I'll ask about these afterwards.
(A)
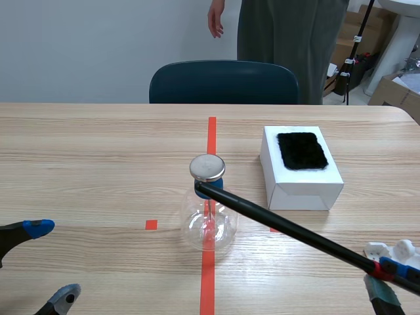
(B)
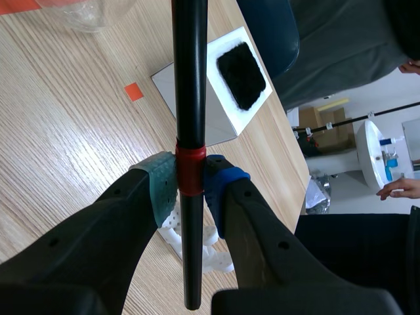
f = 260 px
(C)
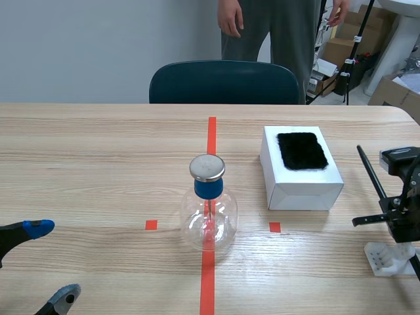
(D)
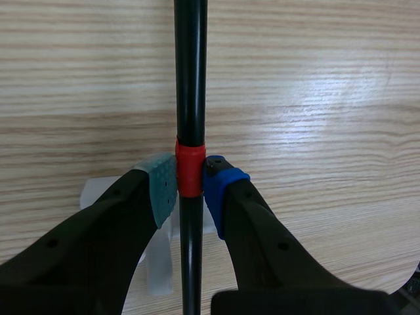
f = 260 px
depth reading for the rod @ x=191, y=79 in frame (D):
9.5 centimetres
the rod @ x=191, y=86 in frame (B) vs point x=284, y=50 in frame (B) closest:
the rod @ x=191, y=86 in frame (B)
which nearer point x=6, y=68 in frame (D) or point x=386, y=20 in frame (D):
point x=6, y=68 in frame (D)
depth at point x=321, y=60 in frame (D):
15.7 centimetres
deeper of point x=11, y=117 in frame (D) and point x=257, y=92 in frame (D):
point x=257, y=92 in frame (D)
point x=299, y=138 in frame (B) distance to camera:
231.1 centimetres
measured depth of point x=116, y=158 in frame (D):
14.3 centimetres
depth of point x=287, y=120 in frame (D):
16.5 centimetres
